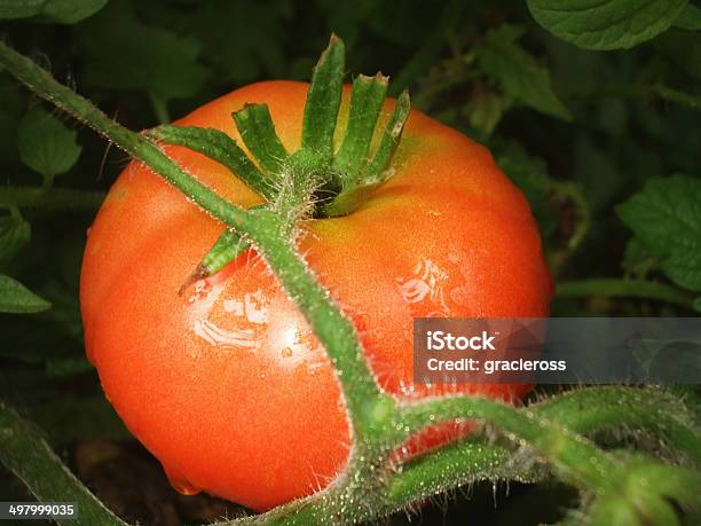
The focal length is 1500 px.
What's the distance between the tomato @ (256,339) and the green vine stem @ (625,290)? 4.8 in
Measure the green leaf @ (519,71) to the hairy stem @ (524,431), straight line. 5.5 in
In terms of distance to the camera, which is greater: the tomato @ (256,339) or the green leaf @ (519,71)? the green leaf
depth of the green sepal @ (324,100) 9.8 in
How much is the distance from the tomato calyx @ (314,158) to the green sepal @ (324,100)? 0.4 in
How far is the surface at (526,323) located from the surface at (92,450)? 4.4 in
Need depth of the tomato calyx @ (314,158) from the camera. 9.9 in
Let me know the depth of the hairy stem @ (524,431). 8.6 in
